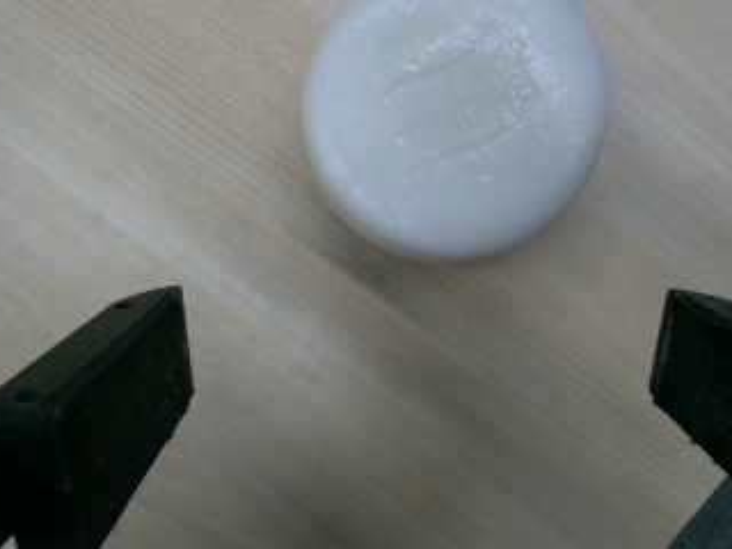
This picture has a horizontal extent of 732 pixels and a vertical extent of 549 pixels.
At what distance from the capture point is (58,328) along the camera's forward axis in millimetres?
155

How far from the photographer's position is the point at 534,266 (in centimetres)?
14.1

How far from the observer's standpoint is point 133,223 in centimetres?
14.8

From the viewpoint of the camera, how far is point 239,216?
145 mm

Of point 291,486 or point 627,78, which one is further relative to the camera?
point 291,486

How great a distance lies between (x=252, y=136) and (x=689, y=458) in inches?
6.25

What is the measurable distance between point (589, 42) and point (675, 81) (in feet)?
0.151

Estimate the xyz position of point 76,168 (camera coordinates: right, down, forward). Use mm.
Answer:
(-85, -31, 147)

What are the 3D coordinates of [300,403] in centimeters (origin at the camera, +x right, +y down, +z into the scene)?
(-2.0, 3.9, 15.1)

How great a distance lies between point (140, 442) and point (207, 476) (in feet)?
0.301

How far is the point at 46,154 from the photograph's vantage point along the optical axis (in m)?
0.148

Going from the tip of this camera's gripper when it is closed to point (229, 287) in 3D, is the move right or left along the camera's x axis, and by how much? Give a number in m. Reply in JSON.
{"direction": "left", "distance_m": 0.051}

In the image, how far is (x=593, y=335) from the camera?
5.58 inches

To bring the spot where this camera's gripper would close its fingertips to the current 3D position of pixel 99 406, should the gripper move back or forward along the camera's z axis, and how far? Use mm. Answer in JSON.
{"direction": "back", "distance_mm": 46}

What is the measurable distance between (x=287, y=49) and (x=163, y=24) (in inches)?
1.42

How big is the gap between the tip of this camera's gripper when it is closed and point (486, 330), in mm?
41

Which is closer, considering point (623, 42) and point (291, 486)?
point (623, 42)

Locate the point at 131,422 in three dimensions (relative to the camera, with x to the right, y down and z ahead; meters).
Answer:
(-0.034, 0.022, 0.073)

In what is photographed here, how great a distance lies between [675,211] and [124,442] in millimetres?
143

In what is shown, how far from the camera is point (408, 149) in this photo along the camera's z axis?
0.107 m

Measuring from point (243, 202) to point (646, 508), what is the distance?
151 mm

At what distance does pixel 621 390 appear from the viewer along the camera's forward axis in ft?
0.470

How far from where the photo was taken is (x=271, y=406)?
0.152m

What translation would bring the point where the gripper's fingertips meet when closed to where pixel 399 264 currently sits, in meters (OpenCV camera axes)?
(-0.001, -0.009, 0.032)
